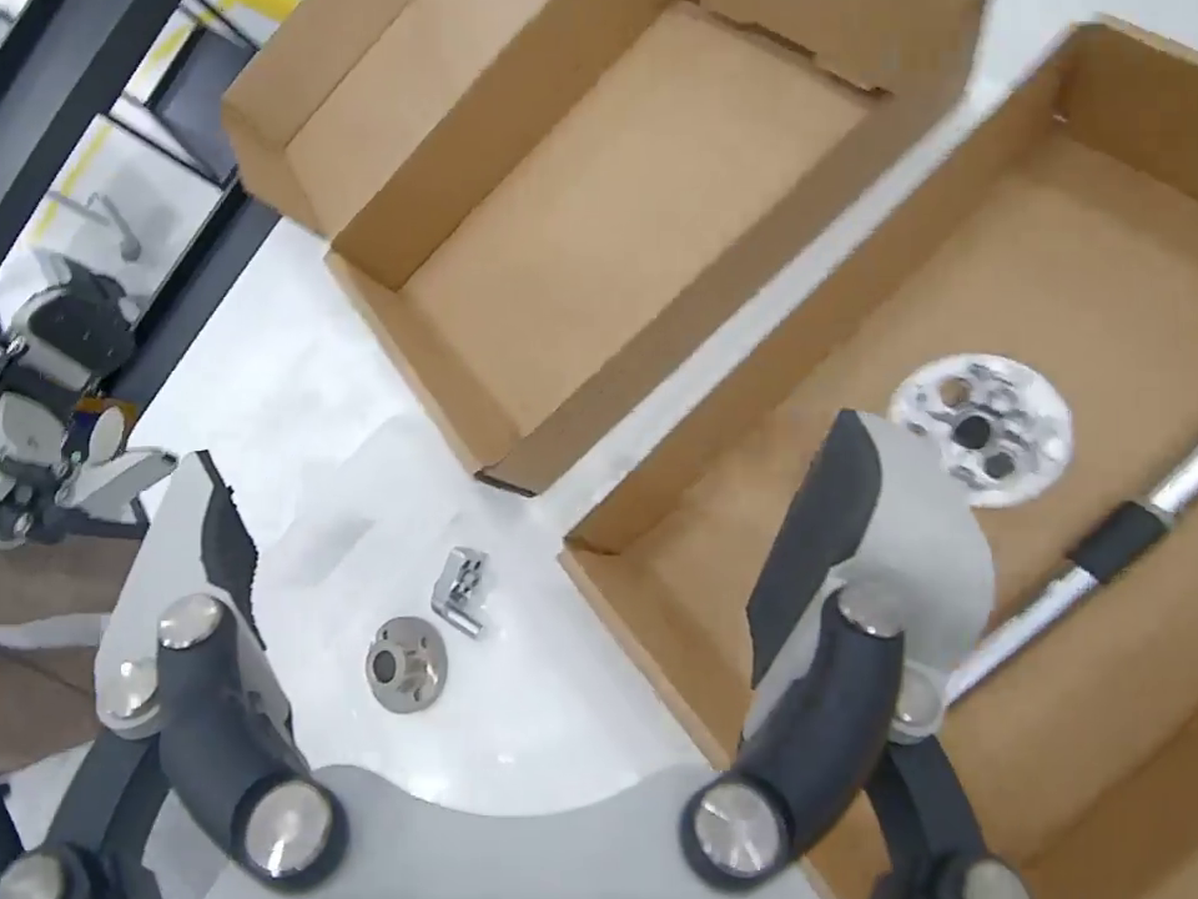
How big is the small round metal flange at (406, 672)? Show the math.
Actual span ≈ 5.4 cm
Edge pixels: (406, 617), (406, 713)
Apparent span = 713 - 617 = 96 px
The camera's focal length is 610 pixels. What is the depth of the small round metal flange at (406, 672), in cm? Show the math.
Depth = focal length · actual span / apparent span = 610 · 5.4 / 96 = 34.3 cm
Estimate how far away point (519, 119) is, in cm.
41.4
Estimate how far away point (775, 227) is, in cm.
29.8
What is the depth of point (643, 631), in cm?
26.2
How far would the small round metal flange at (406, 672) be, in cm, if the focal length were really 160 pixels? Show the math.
Depth = focal length · actual span / apparent span = 160 · 5.4 / 96 = 9.0 cm
